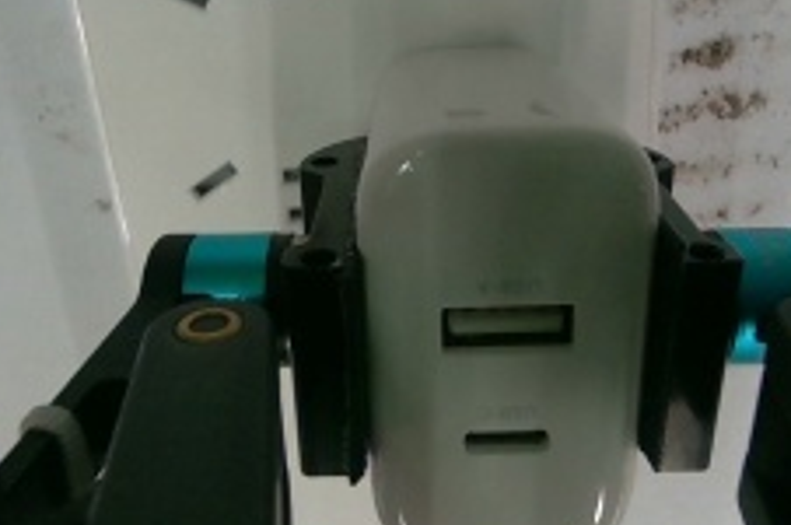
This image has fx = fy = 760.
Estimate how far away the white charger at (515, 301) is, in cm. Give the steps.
Physical span ≈ 2.9 cm
Opposite edges: (369, 301), (645, 301)
Span in the image = 645 − 369 = 276 px
Depth = focal length × physical span ÷ span in the image = 760 × 2.9 ÷ 276 = 8.0 cm
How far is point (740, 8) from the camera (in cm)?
14.3
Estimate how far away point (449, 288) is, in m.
0.08
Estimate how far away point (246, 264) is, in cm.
8.5
